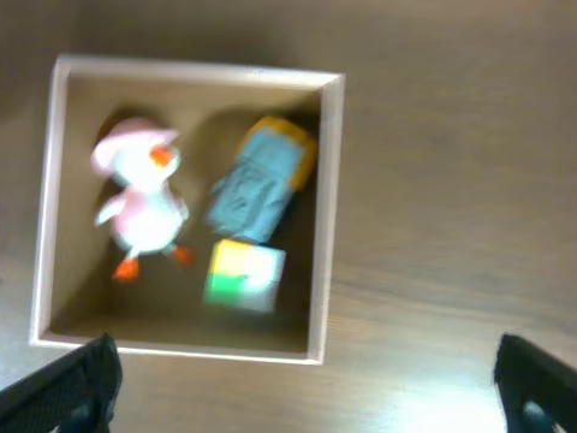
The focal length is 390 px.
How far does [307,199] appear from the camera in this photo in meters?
0.353

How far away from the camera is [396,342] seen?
34.9 cm

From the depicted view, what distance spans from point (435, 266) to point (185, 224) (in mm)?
230

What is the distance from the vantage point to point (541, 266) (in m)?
0.348

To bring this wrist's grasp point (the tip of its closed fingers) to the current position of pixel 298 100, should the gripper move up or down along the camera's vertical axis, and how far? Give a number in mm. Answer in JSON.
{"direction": "up", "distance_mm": 118}

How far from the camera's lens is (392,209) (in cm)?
35.3

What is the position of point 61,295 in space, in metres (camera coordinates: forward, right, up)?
(0.278, -0.160, -0.056)

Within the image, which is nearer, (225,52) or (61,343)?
(61,343)

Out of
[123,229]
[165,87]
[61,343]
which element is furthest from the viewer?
[123,229]

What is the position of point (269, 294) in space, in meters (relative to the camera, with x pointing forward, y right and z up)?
(0.303, -0.014, -0.060)

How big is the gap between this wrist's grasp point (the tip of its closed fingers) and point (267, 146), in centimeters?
21.4

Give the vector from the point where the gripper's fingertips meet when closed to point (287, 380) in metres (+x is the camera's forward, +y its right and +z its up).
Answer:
(0.255, -0.003, -0.113)

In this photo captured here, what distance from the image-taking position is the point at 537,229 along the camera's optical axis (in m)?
0.349

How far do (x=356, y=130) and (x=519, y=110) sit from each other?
0.154m

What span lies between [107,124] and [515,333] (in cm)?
40.0

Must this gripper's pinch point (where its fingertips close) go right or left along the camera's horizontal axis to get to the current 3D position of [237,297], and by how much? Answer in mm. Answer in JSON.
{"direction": "left", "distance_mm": 42}

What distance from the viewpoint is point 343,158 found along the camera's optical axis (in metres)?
0.357

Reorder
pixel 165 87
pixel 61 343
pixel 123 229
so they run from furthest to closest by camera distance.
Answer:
pixel 123 229
pixel 165 87
pixel 61 343

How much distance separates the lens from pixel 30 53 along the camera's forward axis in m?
0.369

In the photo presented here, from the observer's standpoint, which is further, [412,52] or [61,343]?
[412,52]

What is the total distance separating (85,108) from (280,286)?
0.211 m

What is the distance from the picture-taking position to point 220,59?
364 mm

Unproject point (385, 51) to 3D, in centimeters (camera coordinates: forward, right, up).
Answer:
(36.0, 9.0, 15.4)

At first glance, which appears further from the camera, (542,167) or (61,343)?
(542,167)

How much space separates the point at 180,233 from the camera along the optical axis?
356 mm

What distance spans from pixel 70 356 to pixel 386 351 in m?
0.313

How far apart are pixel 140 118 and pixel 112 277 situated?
0.142m
